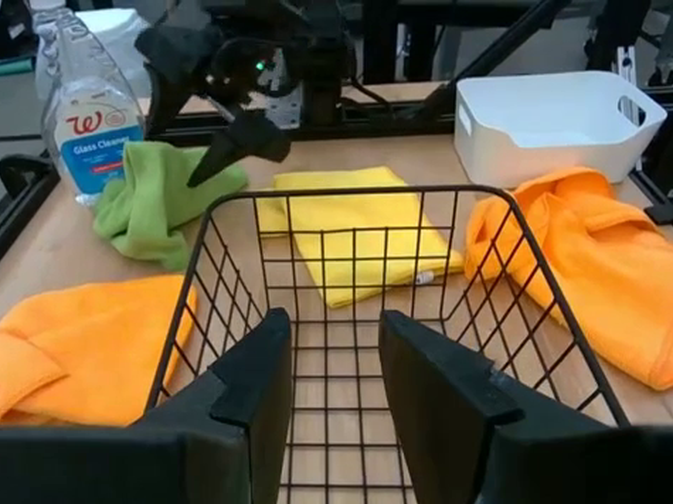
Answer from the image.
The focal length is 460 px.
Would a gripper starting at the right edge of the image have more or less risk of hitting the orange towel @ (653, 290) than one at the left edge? more
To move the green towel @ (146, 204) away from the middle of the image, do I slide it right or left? left
